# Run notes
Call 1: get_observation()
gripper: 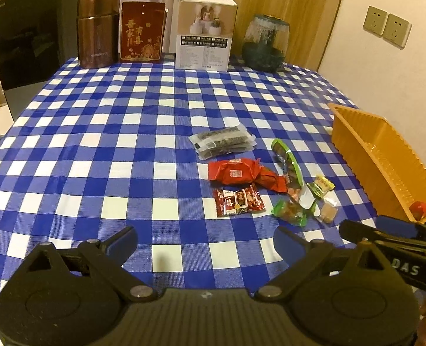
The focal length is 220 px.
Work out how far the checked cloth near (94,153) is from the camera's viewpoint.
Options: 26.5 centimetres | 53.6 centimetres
26.5 centimetres
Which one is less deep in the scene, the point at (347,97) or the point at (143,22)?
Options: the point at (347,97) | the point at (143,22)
the point at (143,22)
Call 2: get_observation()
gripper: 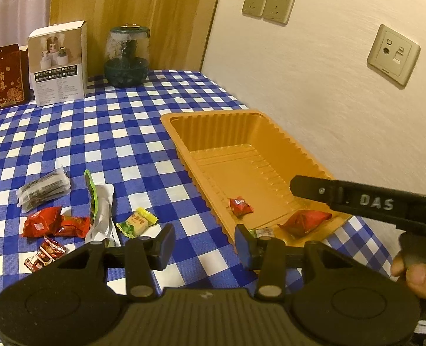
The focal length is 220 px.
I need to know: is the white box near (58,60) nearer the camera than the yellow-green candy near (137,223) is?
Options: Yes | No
No
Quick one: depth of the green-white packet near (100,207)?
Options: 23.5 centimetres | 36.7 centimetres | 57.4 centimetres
23.5 centimetres
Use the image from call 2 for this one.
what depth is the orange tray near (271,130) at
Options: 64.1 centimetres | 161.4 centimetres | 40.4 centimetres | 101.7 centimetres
40.4 centimetres
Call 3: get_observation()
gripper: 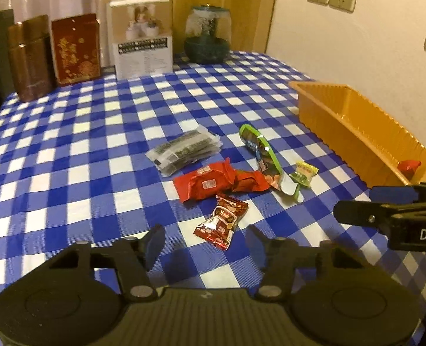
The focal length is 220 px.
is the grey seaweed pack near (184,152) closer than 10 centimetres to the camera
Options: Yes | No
No
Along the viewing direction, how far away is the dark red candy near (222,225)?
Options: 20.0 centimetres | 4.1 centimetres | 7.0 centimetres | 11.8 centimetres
20.0 centimetres
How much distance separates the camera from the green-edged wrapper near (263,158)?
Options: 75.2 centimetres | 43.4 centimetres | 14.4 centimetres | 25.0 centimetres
25.0 centimetres
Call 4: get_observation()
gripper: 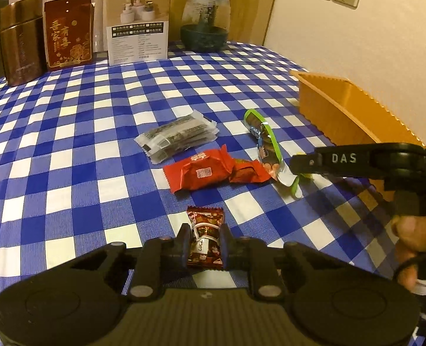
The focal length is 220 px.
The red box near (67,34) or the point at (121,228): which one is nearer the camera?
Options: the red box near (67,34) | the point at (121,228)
the point at (121,228)
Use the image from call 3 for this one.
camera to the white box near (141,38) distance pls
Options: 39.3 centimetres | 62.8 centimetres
39.3 centimetres
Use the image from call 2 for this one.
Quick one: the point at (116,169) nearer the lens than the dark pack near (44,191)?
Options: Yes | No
No
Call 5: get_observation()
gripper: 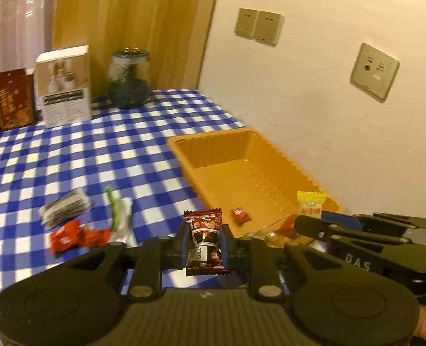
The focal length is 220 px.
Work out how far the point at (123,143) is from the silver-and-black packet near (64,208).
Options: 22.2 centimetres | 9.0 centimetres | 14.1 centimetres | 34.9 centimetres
22.2 centimetres
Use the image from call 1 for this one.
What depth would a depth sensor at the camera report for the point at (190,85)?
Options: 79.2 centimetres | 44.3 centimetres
44.3 centimetres
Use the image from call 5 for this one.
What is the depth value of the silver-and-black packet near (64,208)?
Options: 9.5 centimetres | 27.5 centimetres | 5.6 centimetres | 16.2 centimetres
27.5 centimetres
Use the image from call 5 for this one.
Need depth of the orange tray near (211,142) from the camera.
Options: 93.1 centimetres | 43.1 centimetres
43.1 centimetres
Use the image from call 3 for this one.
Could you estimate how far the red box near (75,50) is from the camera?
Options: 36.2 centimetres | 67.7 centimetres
36.2 centimetres
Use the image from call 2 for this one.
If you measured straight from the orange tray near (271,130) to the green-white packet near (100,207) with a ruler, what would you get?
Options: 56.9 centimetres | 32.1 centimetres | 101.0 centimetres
32.1 centimetres
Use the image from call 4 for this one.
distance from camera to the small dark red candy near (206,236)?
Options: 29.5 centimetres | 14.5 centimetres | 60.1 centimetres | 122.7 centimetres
14.5 centimetres
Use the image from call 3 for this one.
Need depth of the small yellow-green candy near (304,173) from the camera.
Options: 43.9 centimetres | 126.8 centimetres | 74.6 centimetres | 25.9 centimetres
25.9 centimetres
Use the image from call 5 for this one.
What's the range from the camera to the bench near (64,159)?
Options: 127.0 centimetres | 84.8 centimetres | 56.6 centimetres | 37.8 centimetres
37.8 centimetres
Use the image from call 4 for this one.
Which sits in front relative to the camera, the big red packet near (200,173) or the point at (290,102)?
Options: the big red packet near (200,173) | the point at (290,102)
the big red packet near (200,173)
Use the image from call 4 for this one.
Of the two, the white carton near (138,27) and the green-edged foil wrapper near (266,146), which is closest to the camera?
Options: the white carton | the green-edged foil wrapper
the green-edged foil wrapper
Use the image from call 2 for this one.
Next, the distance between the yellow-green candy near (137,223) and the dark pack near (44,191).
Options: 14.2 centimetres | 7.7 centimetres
14.2 centimetres
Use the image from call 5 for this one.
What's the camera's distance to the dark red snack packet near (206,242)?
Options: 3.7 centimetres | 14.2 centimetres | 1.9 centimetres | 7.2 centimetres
14.2 centimetres
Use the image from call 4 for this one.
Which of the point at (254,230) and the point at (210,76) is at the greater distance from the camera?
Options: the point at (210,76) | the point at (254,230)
the point at (210,76)
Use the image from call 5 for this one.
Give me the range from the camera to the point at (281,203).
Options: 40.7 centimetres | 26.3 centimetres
40.7 centimetres
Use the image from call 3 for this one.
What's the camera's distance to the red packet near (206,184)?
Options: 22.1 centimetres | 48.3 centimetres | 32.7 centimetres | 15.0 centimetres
22.1 centimetres
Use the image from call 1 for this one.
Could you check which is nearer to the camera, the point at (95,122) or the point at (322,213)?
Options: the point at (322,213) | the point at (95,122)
the point at (322,213)
